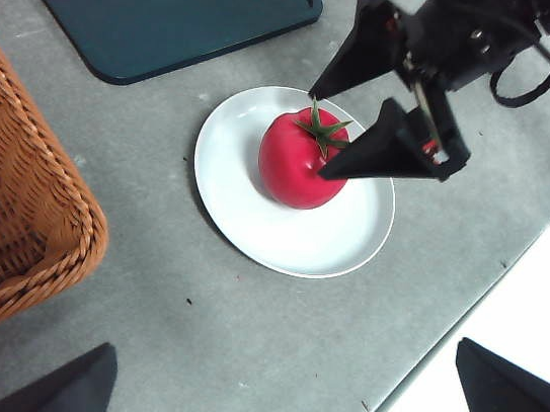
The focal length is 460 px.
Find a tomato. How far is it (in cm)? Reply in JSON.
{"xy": [302, 140], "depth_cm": 35.4}
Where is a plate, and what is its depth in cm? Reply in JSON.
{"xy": [326, 241], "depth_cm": 40.4}
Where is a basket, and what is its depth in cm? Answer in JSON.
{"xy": [31, 226], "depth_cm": 31.4}
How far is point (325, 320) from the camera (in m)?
0.380
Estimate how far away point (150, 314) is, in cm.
33.2
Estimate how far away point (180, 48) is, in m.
0.421
